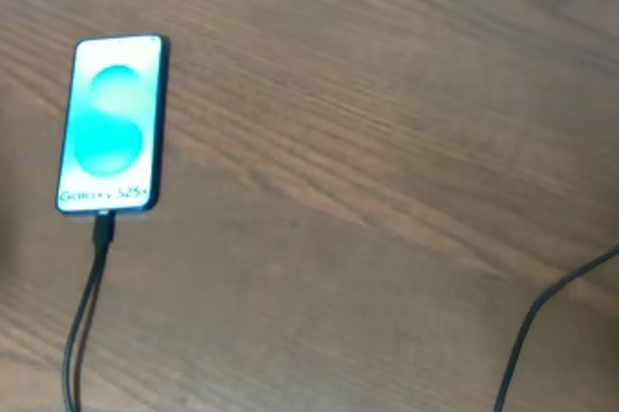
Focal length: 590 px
[request] Is the phone small enough across to fit a 3.2 cm opening? True or false?
[reply] false
